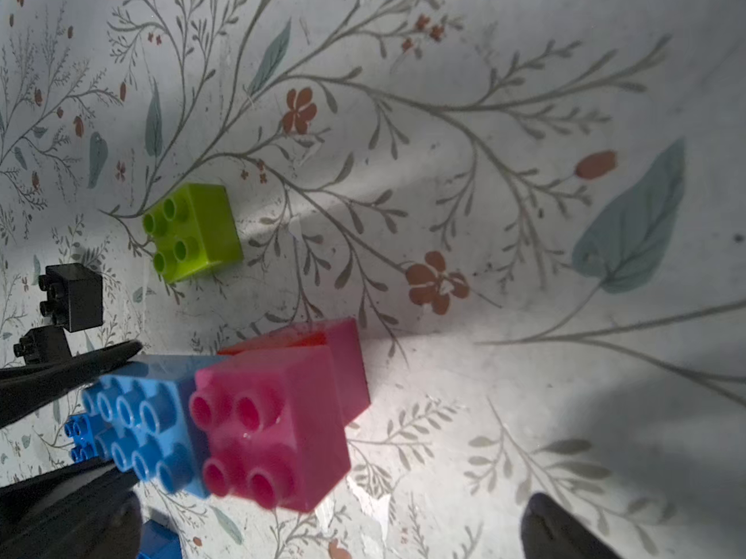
(1) The pink brick seen at (266, 404) vs the lime green brick seen at (189, 222), which is nearer the lens?
Solution: The pink brick.
(2) the lime green brick seen at (189, 222) how wide
Measure in m.
Solution: 0.035 m.
(3) Distance from the pink brick seen at (266, 404) to the lime green brick seen at (189, 222)? Measure in m.
Solution: 0.093 m.
